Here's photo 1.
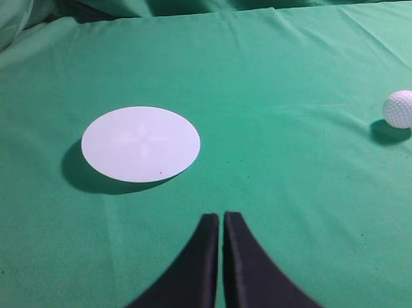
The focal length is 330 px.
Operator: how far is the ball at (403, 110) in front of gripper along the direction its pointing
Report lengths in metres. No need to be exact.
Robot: 0.23
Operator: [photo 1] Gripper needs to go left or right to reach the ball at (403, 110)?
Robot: right
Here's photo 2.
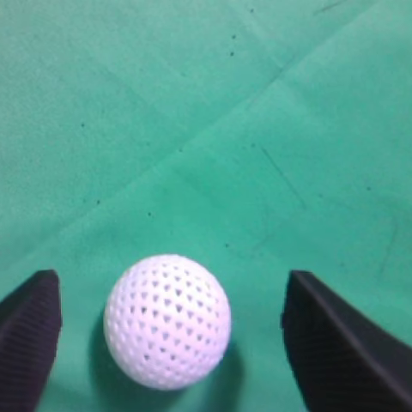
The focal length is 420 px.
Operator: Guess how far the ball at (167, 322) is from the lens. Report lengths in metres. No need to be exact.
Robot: 0.12
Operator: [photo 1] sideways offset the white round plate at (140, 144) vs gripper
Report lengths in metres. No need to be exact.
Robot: left 0.08
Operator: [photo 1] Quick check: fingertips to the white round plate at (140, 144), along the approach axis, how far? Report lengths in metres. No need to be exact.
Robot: 0.22
